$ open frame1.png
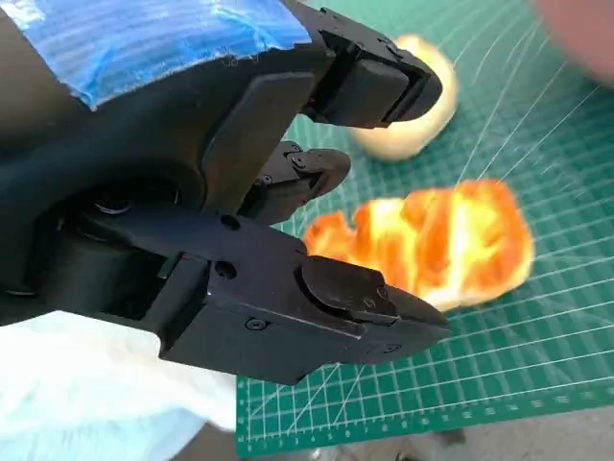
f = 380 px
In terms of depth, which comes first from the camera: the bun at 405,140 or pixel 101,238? Pixel 101,238 is nearer.
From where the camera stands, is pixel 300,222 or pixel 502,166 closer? That would be pixel 502,166.
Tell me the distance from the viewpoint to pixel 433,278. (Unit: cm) It's 15.3 cm away.
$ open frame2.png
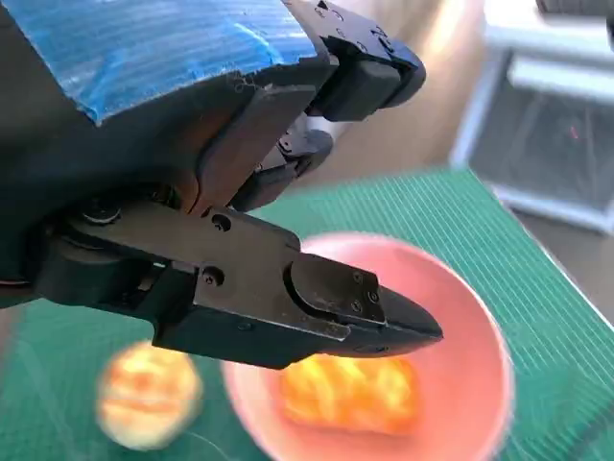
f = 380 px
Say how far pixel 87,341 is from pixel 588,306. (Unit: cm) Close to 52.4 cm.
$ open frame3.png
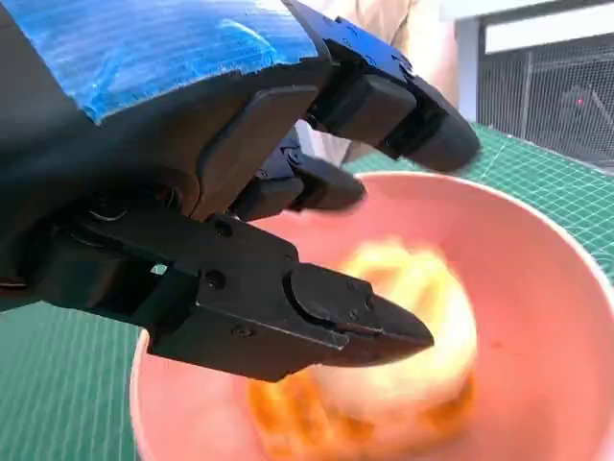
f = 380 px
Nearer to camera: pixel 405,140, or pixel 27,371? I'd say pixel 405,140.
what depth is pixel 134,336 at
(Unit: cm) 32.2 cm or so.
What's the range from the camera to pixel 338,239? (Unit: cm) Somewhere near 23.6 cm.
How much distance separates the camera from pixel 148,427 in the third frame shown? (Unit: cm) It's roughly 14.1 cm from the lens.
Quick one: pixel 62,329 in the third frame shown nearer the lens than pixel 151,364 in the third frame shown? no
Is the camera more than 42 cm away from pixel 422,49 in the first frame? no
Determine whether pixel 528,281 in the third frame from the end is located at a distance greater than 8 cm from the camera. yes
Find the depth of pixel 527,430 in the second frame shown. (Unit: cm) Close to 31.4 cm.
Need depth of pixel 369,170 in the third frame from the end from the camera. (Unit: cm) Around 26.3 cm.
